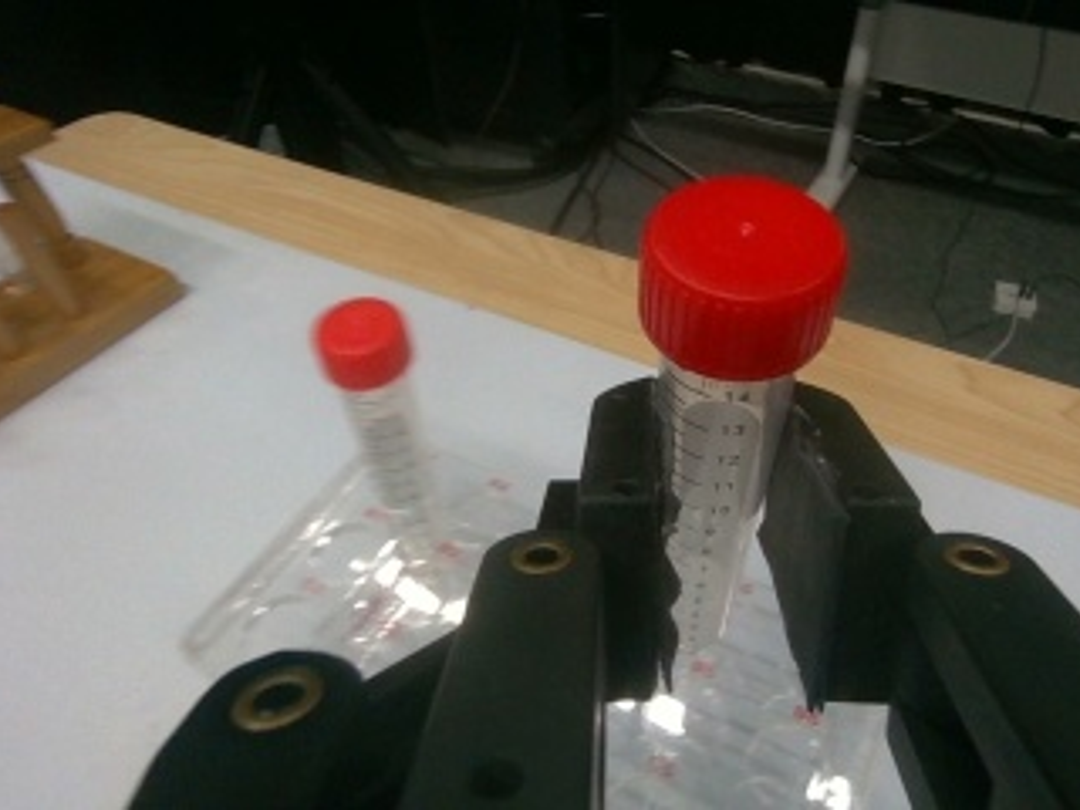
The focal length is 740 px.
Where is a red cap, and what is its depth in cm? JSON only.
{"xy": [747, 251], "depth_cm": 6.1}
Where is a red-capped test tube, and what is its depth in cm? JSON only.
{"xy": [362, 339], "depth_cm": 16.3}
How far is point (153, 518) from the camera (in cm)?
28.0
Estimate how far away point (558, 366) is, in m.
0.341
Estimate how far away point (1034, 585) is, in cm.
6.5
